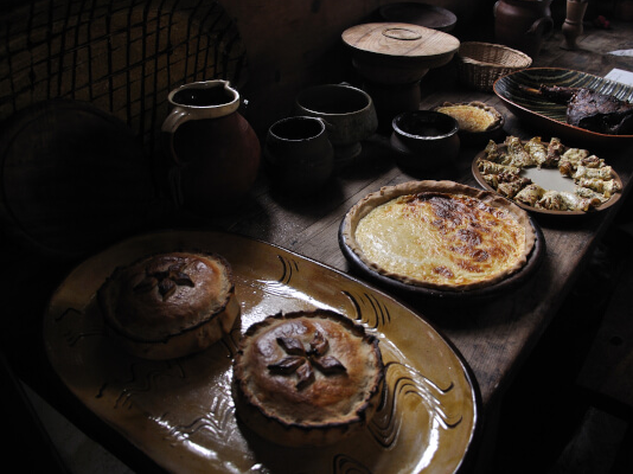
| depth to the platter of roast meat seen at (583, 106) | 1350mm. |
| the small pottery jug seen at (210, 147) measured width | 129mm. |
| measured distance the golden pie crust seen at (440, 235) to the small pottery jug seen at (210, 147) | 357mm. |
